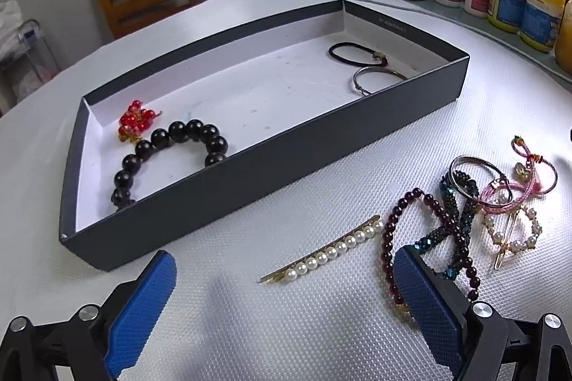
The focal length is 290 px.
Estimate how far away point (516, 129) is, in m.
0.17
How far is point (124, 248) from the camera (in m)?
0.14
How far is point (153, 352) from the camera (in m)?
0.11
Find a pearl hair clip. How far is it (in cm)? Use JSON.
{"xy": [369, 228], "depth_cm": 13.9}
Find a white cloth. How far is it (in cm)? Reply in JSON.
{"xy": [302, 375], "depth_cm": 10.1}
